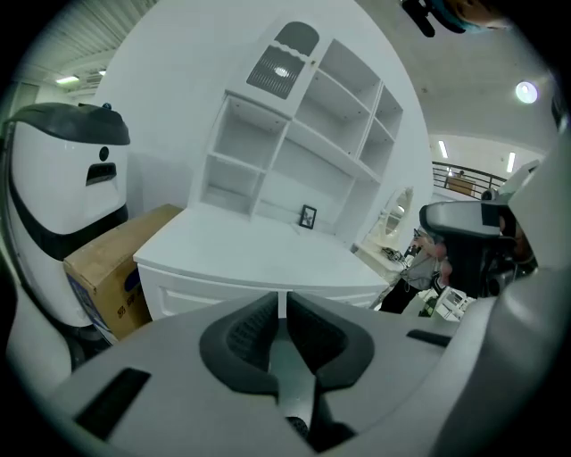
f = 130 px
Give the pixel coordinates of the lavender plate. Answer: I can't find the lavender plate in this picture.
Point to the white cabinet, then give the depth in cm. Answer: (268, 249), 49.9 cm
